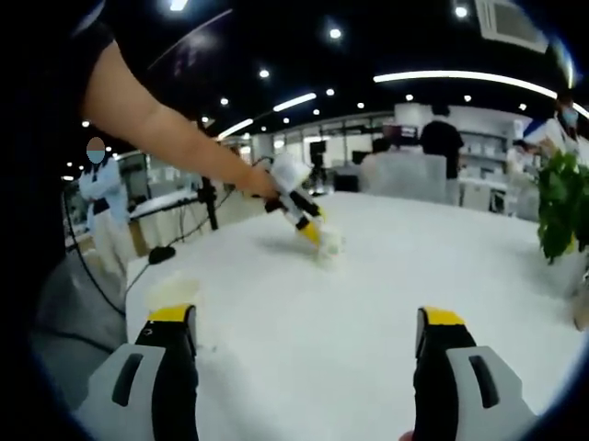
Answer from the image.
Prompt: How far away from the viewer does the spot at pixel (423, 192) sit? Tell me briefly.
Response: Close to 35.8 in.

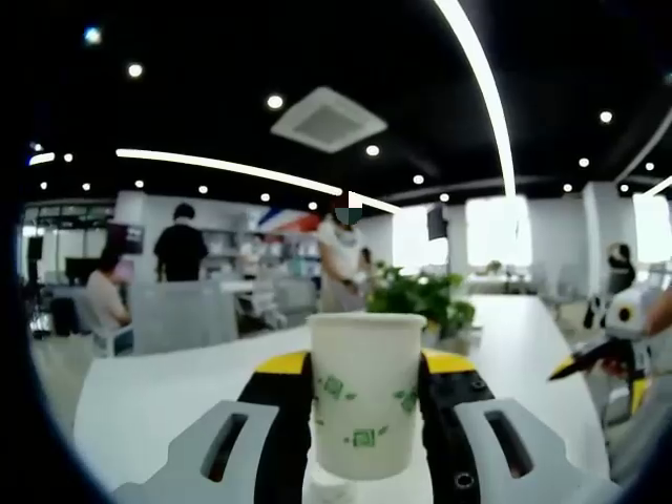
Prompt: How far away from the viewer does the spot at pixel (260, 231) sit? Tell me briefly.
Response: Close to 202.8 in.

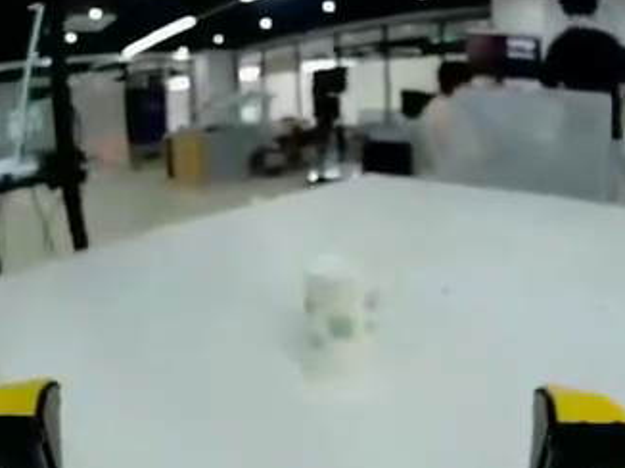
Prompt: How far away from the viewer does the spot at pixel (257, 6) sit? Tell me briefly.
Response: Close to 206.4 in.

